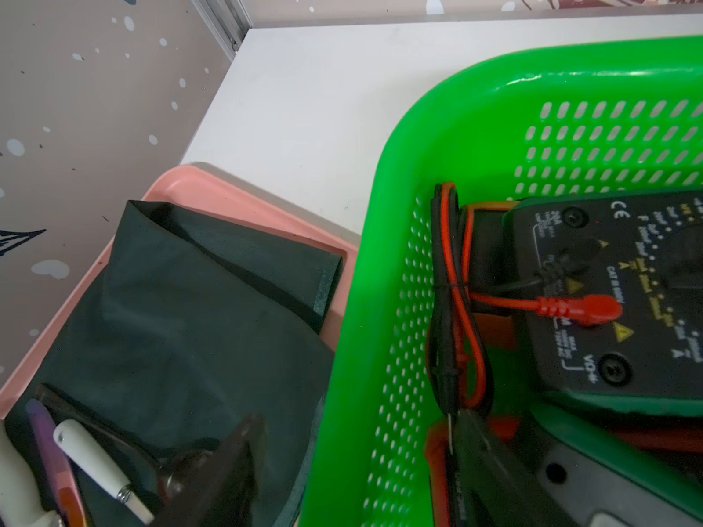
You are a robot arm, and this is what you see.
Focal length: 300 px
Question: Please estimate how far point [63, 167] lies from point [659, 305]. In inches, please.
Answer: 17.2

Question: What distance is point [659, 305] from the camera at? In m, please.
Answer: 0.100

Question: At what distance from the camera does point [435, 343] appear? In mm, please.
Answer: 133

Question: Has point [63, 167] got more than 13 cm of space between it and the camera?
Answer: yes

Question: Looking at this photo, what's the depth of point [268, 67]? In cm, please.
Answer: 33.1

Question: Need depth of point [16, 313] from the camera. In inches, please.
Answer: 11.0

